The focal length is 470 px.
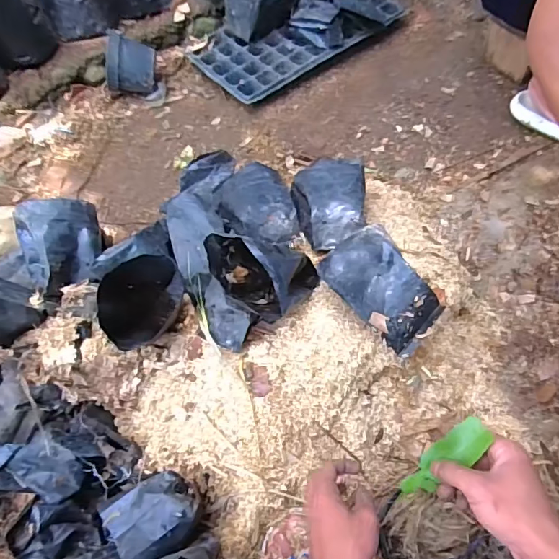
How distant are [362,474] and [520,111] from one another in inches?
33.55

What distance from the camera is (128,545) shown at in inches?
22.45

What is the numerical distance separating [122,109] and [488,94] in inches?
34.54

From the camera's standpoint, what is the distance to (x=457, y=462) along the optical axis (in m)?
0.435

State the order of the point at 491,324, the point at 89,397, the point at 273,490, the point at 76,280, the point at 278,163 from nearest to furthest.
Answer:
the point at 273,490, the point at 89,397, the point at 491,324, the point at 76,280, the point at 278,163

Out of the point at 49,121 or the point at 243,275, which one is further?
the point at 49,121

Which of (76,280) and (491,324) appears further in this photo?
(76,280)

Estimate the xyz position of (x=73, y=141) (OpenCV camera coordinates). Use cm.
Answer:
(-46.4, -31.1, 116.4)

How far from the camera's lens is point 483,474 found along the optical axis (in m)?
0.396

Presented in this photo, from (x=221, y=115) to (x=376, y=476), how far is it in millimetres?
899

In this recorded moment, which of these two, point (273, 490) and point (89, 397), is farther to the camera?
point (89, 397)

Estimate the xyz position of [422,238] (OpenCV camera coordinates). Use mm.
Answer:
(255, -71, 809)

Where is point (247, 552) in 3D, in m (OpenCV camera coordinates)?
(-0.041, 0.355, 0.586)

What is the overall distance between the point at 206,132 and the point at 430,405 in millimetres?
815

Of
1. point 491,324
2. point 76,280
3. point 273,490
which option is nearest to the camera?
point 273,490

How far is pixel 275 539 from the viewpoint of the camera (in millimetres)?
578

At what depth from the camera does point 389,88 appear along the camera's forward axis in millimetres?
1147

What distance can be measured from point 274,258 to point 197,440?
27.3 centimetres

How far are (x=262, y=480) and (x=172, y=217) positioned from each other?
416mm

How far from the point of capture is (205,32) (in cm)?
128.5

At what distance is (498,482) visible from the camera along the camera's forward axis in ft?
1.256

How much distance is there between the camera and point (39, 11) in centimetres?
118.1

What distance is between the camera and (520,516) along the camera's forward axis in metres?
0.359
